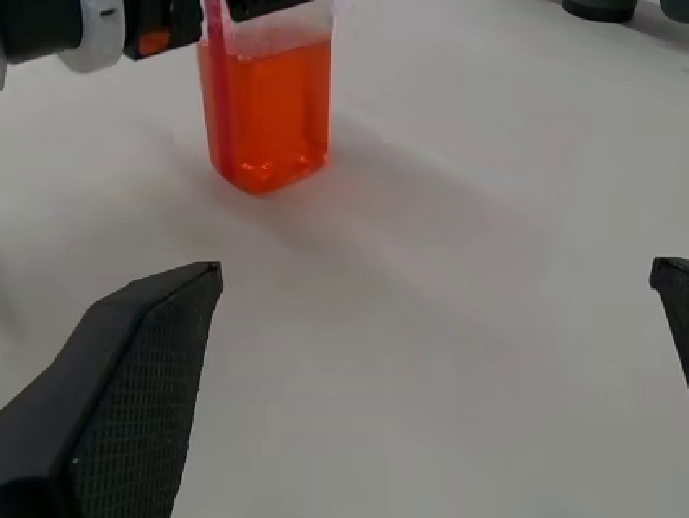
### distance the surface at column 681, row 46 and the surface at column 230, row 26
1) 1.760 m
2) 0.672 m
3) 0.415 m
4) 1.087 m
3)

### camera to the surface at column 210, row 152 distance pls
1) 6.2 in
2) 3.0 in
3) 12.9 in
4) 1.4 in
3)

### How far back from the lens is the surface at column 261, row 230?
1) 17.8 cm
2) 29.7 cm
2)

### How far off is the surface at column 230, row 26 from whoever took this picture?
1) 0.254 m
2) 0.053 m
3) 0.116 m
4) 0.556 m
1)

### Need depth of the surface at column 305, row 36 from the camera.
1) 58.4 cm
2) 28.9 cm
2)

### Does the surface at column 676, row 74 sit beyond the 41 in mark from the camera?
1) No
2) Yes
1)

